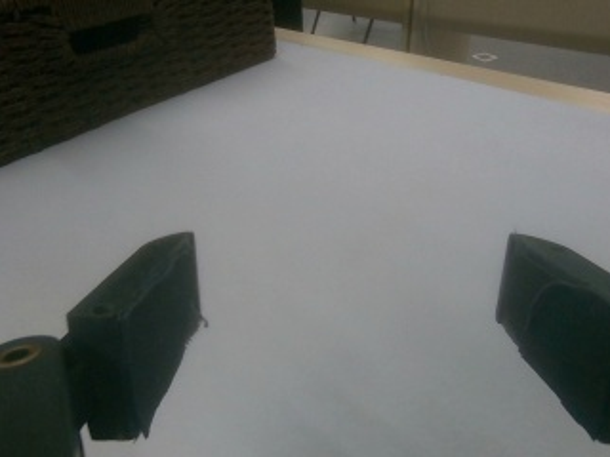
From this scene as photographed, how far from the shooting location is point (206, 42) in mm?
432

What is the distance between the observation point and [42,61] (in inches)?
13.20

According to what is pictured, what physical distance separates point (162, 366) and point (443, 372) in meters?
0.143

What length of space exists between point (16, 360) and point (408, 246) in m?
0.211

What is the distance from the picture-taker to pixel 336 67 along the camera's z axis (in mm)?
470

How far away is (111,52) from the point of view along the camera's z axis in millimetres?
370

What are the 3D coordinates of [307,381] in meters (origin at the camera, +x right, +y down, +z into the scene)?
(0.001, 0.069, 0.185)

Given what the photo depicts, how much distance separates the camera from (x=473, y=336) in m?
0.197

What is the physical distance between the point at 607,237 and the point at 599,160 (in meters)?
0.089

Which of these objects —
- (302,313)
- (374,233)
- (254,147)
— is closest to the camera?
(302,313)

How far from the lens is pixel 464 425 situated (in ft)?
0.544

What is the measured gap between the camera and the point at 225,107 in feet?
1.329

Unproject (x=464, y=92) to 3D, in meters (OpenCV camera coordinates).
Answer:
(0.156, -0.133, 0.402)

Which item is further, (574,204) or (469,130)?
(469,130)

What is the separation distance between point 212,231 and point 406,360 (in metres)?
0.144

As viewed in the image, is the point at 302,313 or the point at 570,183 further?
the point at 570,183

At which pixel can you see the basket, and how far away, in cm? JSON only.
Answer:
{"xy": [50, 77], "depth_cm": 34.3}

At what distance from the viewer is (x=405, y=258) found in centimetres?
23.8
